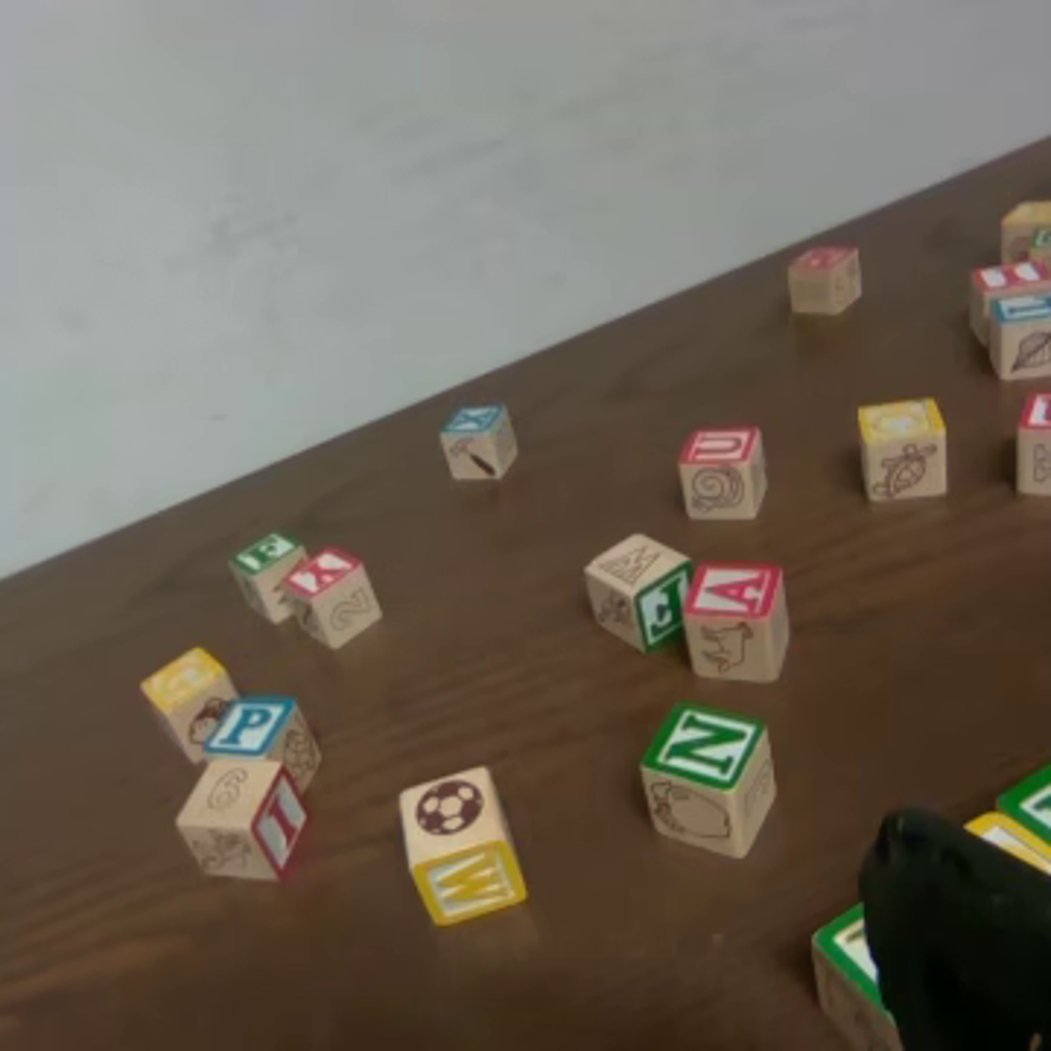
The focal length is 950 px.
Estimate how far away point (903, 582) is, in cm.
35.4
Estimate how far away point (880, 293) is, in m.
0.566
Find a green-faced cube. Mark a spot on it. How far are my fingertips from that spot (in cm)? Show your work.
Where the fingertips would meet: pixel (390, 862), depth: about 9.5 cm
Green-faced cube: pixel (705, 769), depth: about 27.2 cm
Forward = object depth - fingertip depth = 27.2 - 9.5 = 17.7 cm
Right of the fingertips: about 8.9 cm
Down from the fingertips: about 3.6 cm
Total distance = sqrt(forward^2 + right^2 + down^2) = sqrt(17.7^2 + 8.9^2 + 3.6^2) = 20.1 cm
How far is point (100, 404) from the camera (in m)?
0.584
